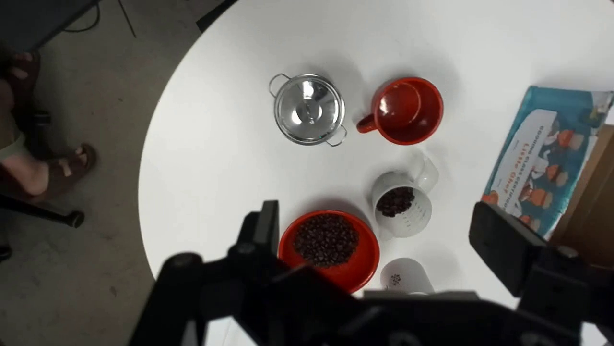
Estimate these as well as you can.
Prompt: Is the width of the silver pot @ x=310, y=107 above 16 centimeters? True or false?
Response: false

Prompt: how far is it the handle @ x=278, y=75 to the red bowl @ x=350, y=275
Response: The actual distance between the handle @ x=278, y=75 and the red bowl @ x=350, y=275 is close to 36.1 centimeters.

